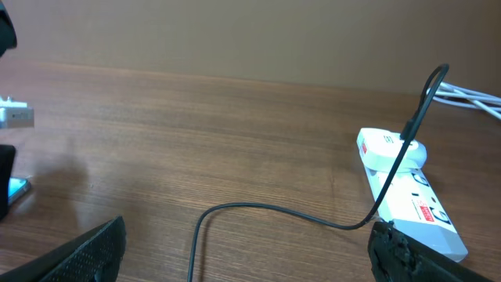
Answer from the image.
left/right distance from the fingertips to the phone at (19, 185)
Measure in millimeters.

About 264mm to the left.

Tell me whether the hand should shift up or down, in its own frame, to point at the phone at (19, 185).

Go down.

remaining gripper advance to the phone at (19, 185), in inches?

Still 6.6in.

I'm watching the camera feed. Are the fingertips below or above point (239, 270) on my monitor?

The fingertips appear above point (239, 270) in the photo.

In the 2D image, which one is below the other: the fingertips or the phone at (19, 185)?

The fingertips appear below the phone at (19, 185) in the 2D image.

